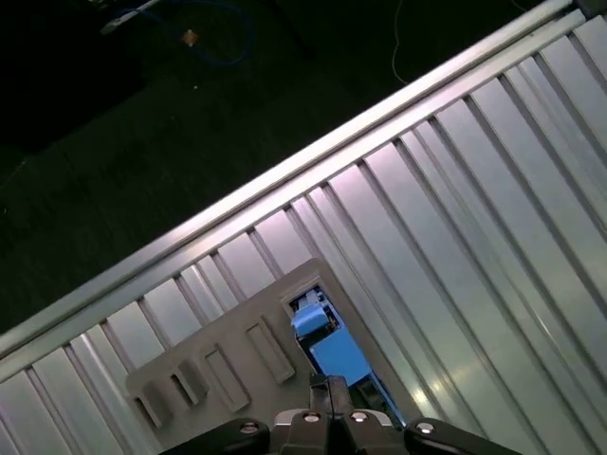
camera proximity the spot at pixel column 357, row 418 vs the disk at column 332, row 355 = The spot at pixel column 357, row 418.
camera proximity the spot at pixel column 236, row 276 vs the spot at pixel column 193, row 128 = The spot at pixel column 236, row 276.
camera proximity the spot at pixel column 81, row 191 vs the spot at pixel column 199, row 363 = The spot at pixel column 199, row 363.
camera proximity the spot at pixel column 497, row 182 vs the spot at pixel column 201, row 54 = The spot at pixel column 497, row 182.
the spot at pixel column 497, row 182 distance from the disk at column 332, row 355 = 257 mm.
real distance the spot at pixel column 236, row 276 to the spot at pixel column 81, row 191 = 1041 mm.
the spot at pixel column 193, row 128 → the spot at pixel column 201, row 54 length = 245 mm.
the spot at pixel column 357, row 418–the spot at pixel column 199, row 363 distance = 247 mm.
